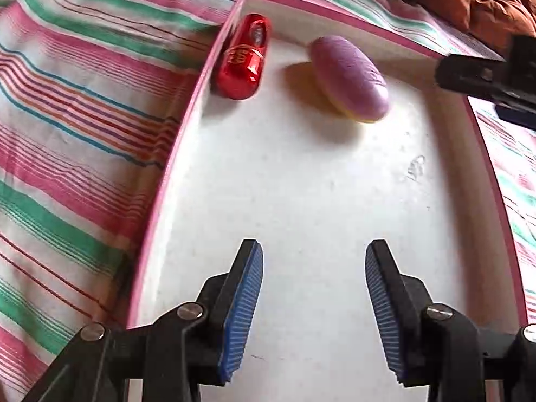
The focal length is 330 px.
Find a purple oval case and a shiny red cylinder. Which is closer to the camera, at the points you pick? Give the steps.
Purple oval case: at (348, 78), depth ≈ 20.3 cm
Shiny red cylinder: at (243, 63), depth ≈ 17.8 cm
Depths: 17.8 < 20.3
Closer: shiny red cylinder
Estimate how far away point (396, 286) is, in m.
0.09
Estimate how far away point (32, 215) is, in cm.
11.4
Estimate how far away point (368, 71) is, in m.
0.21
